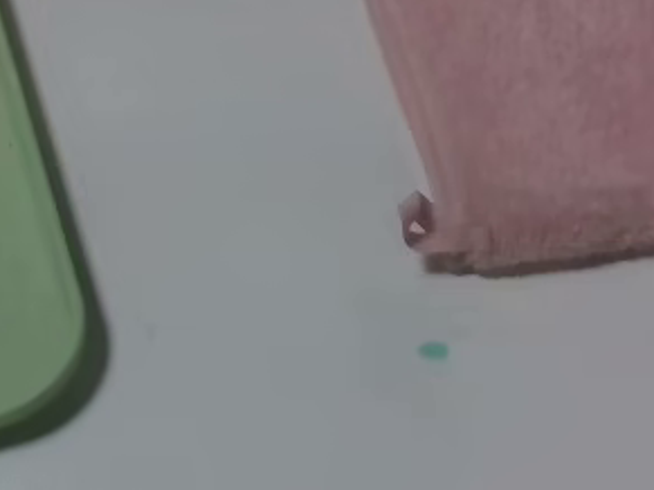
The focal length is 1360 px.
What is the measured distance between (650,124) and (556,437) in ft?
0.405

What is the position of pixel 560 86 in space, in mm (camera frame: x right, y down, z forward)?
(79, -54, 481)

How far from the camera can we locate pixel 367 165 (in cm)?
46.4

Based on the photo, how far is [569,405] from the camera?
414 mm

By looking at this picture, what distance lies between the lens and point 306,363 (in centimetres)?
41.9

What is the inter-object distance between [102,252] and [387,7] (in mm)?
143

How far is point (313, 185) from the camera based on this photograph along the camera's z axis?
1.503ft

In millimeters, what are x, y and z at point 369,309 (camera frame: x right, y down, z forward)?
(13, 20, 431)

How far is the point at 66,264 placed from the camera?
42.4 centimetres

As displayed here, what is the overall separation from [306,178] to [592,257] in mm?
95

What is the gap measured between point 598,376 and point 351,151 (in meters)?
0.112

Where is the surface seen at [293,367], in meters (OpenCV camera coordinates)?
(-0.010, 0.038, 0.418)

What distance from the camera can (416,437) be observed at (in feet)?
1.332

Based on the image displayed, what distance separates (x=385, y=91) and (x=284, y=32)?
4.5 centimetres

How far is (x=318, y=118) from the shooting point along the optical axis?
0.474 metres

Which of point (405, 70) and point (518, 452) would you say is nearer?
point (518, 452)

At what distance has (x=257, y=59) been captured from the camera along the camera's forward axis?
1.605 feet

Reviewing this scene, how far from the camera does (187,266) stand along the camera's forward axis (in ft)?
1.437

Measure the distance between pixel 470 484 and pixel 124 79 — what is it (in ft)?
0.624

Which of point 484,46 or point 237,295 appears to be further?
point 484,46

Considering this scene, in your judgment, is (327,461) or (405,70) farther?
(405,70)
